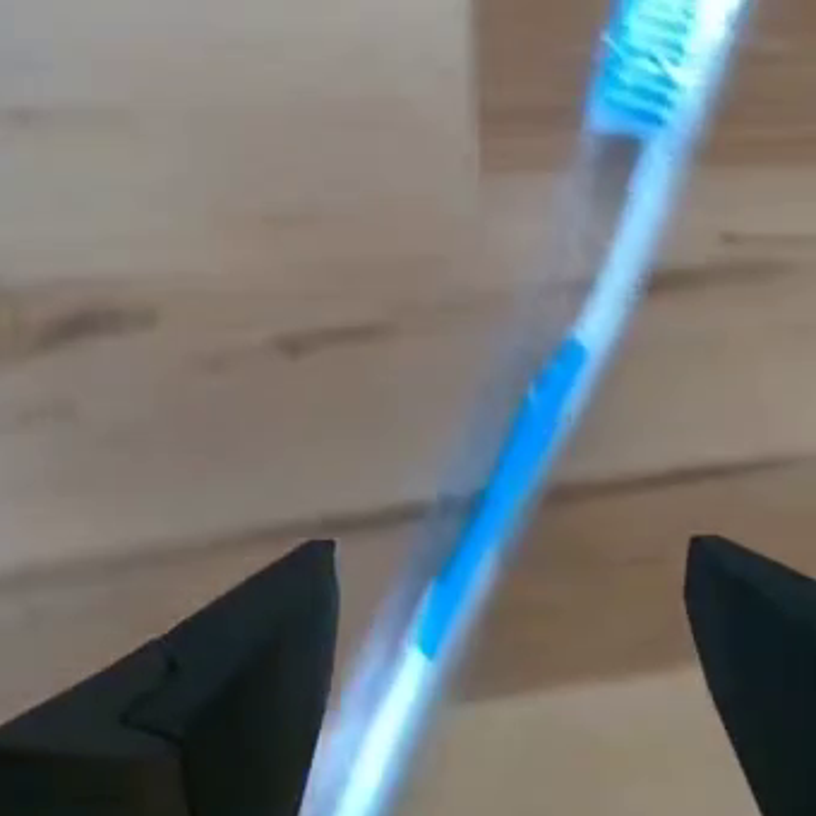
Is the tool tip left of the toothbrush? Answer yes or no.
Answer: Yes
What's the gripper-frame vertical offset between the gripper's line and the toothbrush? Roughly is fine. Write numbers in words.
Answer: Up by seven centimetres
find the forward offset of the toothbrush from the fingertips along the approach axis
Roughly is fine. Write numbers in words.
Answer: Five centimetres
